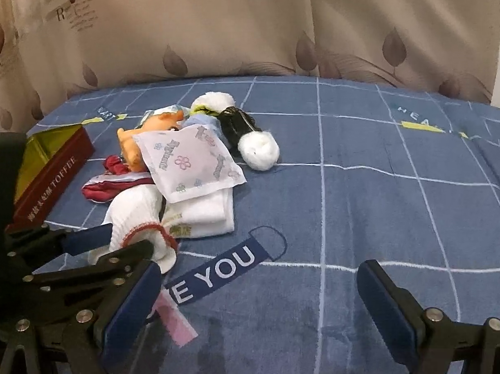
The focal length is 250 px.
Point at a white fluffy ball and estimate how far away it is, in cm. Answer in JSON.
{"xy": [258, 149], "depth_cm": 26.7}
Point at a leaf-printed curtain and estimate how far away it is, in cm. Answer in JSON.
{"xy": [220, 16], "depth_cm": 40.1}
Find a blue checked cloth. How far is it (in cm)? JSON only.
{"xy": [383, 199], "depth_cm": 23.7}
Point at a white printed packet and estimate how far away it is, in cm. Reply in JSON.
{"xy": [187, 163], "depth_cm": 21.3}
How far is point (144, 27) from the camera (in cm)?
41.1
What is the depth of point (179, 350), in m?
0.146
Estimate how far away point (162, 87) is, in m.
0.496
